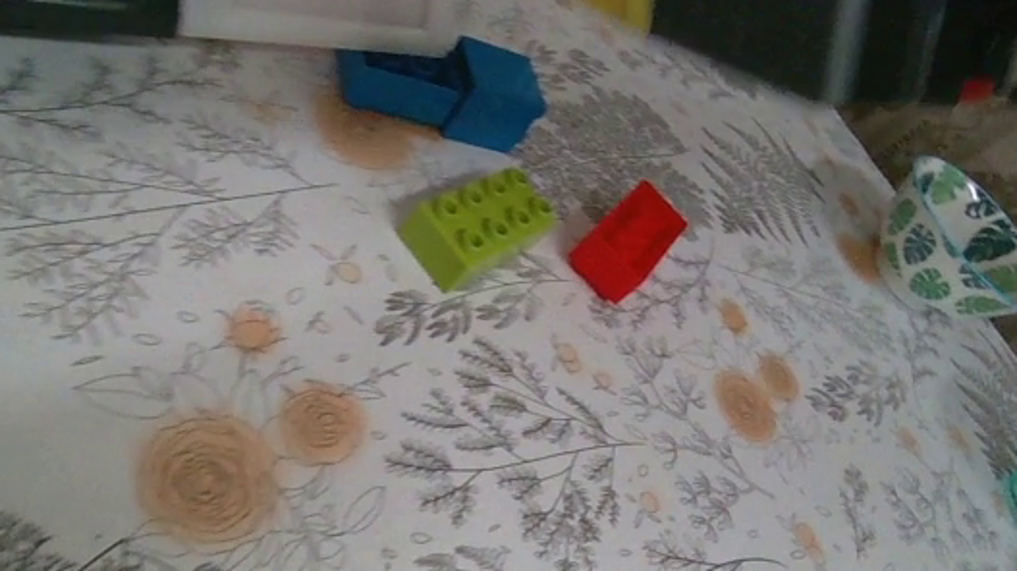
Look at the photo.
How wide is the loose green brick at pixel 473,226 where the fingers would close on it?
It measures about 1.3 inches.
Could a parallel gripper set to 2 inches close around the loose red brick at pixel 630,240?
yes
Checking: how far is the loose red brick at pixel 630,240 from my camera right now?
It's roughly 13.3 inches from the lens.
